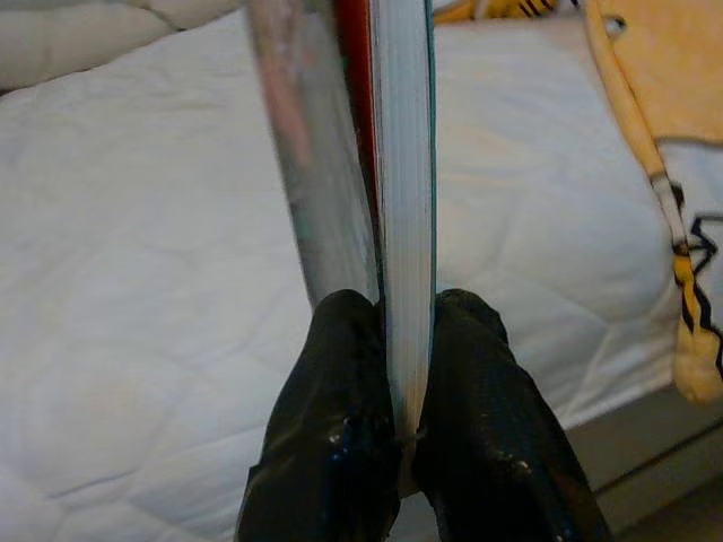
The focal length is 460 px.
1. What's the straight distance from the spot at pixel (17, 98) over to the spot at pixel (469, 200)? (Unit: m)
Around 1.046 m, point to point.
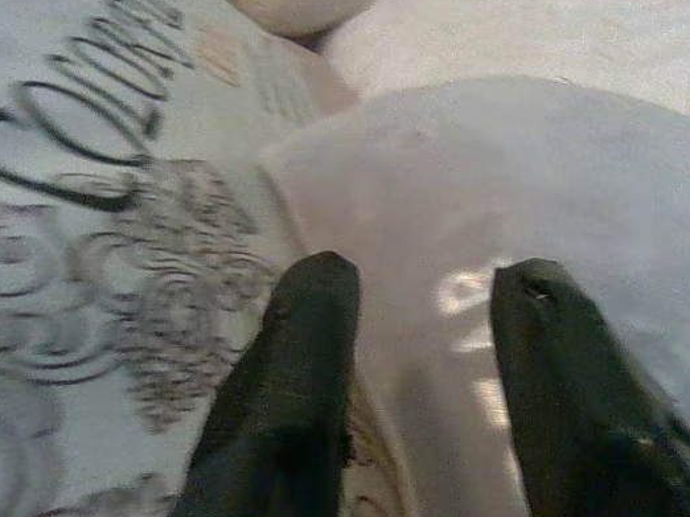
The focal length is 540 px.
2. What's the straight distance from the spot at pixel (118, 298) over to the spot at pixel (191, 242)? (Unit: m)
Around 0.055 m, point to point.
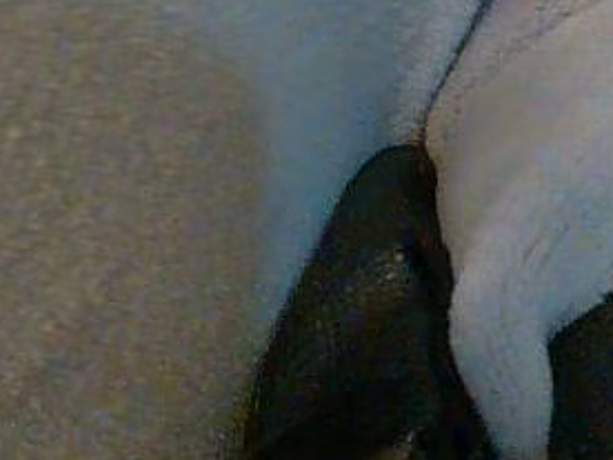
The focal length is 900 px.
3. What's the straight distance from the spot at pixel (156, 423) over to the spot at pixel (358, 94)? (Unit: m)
Around 0.031 m, point to point.
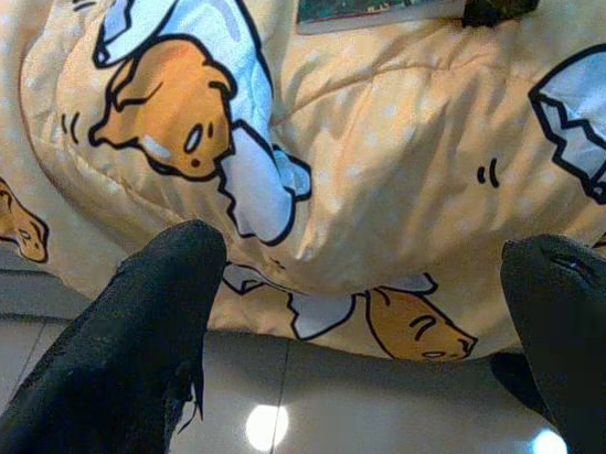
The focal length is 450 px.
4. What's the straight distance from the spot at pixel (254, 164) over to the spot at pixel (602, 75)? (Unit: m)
Around 0.264 m, point to point.
